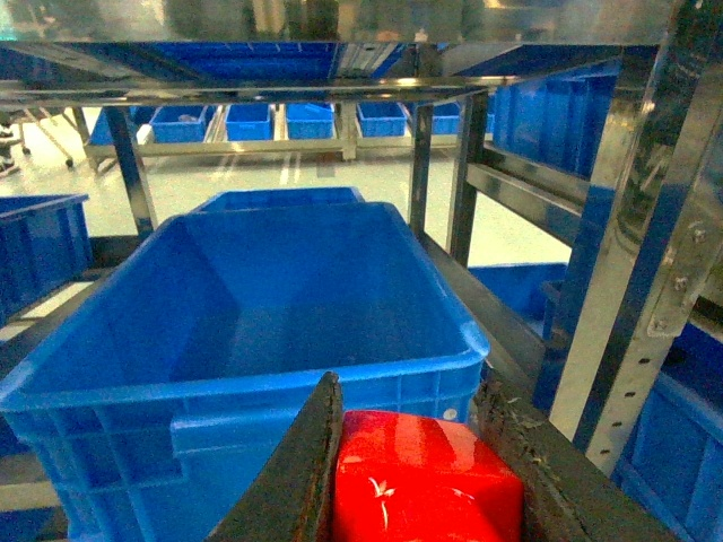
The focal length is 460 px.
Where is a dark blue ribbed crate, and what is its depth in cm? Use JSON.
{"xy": [260, 339], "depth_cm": 66.4}
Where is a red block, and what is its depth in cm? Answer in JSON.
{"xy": [423, 481], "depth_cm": 7.1}
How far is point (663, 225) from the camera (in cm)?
40.4
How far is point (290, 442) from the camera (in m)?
0.07
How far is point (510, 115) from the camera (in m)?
1.06
